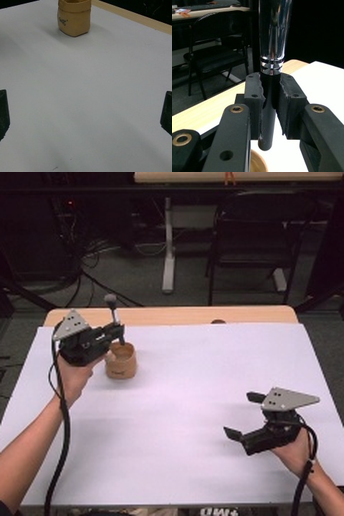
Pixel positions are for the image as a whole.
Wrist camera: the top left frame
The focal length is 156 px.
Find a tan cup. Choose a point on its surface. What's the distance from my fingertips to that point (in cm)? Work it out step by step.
Where the fingertips would meet: pixel (82, 97), depth ~ 11.2 cm
Tan cup: pixel (74, 17), depth ~ 33.2 cm
Ahead = object depth - fingertip depth = 33.2 - 11.2 = 22.0 cm
Right of the fingertips ~ 0.1 cm
Down from the fingertips ~ -15.6 cm
Straight-line distance = sqrt(ahead**2 + right**2 + down**2) = sqrt(22.0**2 + 0.1**2 + (-15.6)**2) = 27.0 cm
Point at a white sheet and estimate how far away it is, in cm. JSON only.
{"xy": [91, 89], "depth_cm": 24.7}
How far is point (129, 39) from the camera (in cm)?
35.3
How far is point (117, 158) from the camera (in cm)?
17.1
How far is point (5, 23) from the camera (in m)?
0.441
